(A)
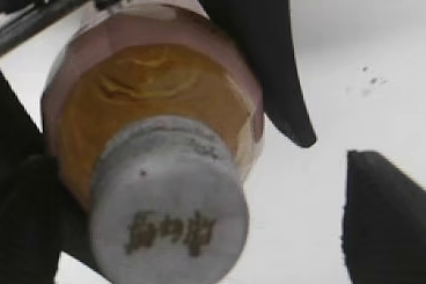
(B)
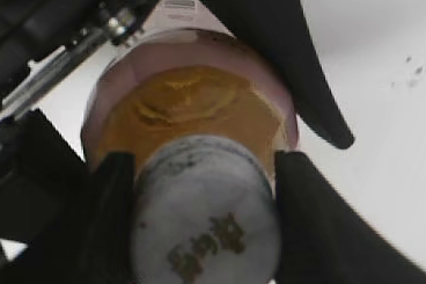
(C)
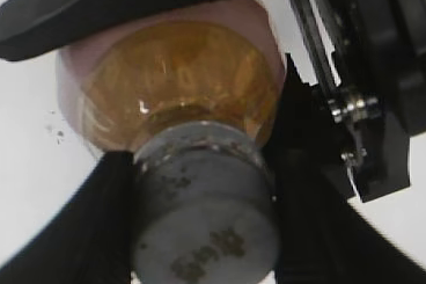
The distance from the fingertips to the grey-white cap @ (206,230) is 22mm.
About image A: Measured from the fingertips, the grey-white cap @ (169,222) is 23mm away.
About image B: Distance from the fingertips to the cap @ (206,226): 22mm.
